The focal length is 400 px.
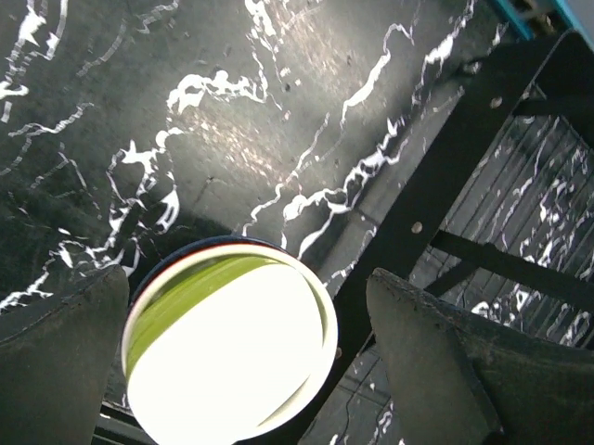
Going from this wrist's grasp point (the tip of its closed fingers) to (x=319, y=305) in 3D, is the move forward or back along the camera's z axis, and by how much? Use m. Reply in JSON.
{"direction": "forward", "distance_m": 0.076}

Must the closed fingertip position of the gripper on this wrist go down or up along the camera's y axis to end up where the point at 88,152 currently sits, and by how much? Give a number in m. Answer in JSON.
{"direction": "up", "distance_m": 0.061}

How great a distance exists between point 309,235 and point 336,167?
53mm

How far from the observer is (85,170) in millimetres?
229

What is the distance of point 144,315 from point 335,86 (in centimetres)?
19.8

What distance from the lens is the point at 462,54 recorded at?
0.32m

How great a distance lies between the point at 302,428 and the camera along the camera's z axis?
0.27 metres

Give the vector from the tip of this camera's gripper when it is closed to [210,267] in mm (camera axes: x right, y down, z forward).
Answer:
(-24, 3, 46)

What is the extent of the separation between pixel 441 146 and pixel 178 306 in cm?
21.0

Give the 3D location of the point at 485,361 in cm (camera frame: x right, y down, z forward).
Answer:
(3.5, 2.6, 7.8)

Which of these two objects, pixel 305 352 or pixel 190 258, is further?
pixel 305 352

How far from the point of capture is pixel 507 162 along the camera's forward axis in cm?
36.2

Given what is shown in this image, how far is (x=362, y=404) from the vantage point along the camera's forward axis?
355 millimetres

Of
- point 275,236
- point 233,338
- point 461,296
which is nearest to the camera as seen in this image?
point 233,338

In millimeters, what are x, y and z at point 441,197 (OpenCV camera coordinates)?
(91, -16, 267)

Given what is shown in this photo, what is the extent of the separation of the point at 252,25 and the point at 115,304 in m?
0.20

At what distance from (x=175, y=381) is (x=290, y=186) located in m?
0.16

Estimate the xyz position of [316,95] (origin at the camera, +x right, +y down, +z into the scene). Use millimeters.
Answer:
(12, -88, 279)

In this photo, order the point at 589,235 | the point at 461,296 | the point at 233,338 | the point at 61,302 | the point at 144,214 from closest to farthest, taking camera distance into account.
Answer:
the point at 61,302 < the point at 233,338 < the point at 144,214 < the point at 461,296 < the point at 589,235

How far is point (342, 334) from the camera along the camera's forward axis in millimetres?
281

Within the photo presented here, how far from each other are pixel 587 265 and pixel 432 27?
298 millimetres

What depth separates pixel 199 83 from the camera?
9.68 inches

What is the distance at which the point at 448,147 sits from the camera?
0.922 ft

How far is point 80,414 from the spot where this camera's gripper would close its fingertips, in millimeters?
70

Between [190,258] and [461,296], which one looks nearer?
[190,258]

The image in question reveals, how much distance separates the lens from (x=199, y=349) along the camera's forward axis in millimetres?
176
